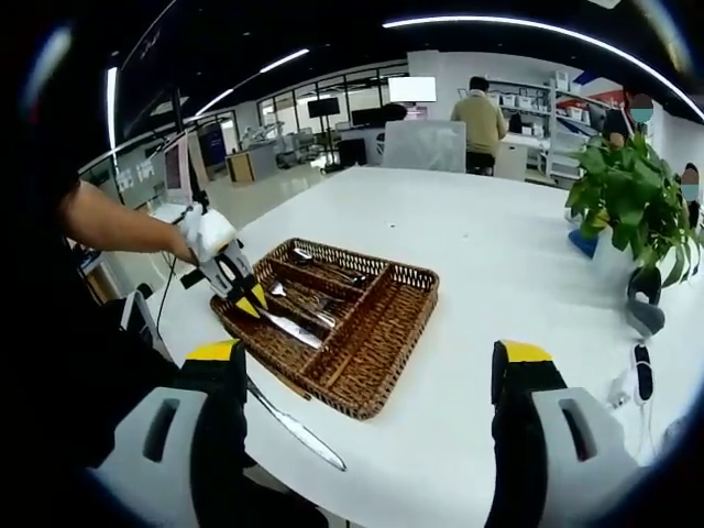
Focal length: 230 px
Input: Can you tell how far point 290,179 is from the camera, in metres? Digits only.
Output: 4.241
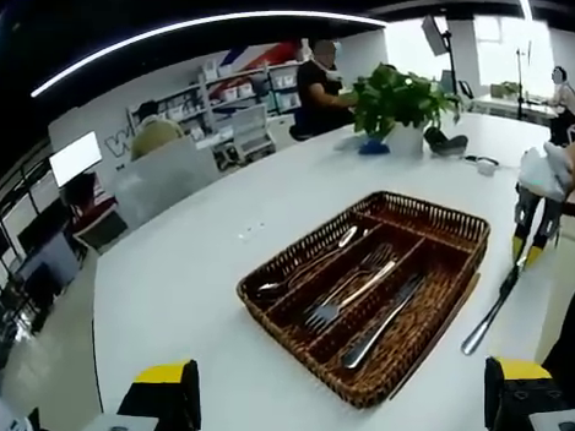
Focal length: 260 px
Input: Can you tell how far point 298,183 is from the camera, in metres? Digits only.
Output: 0.824
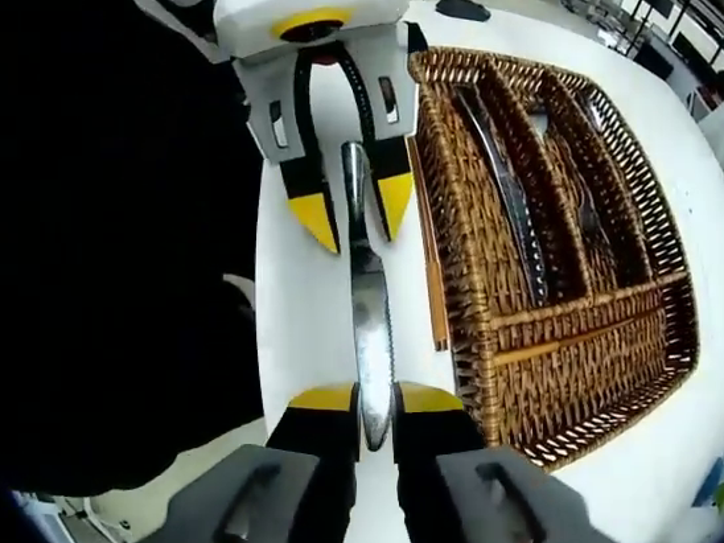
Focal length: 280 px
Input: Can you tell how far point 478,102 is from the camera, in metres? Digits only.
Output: 0.227
